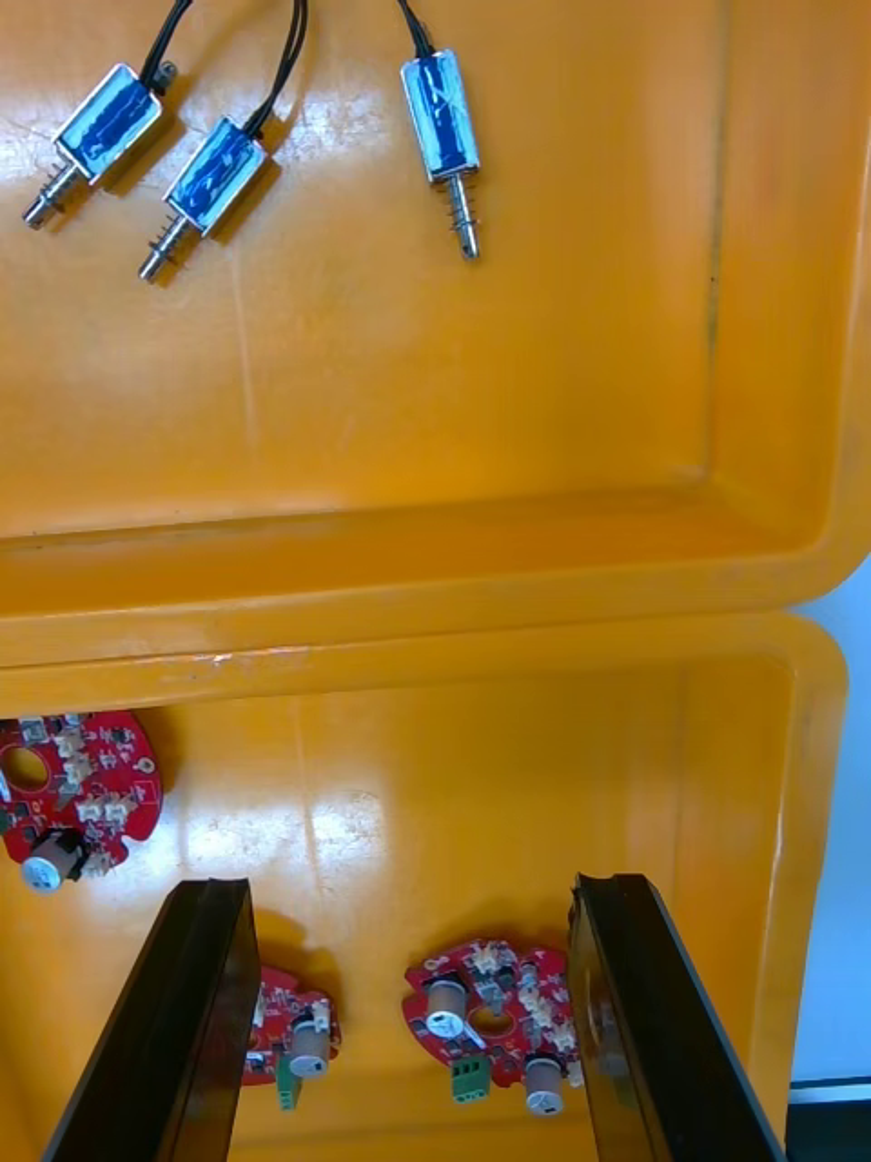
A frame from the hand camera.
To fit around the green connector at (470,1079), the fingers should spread 1.6 cm.
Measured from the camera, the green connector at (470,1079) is 30.6 cm away.
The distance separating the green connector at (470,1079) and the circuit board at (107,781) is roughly 20.5 cm.
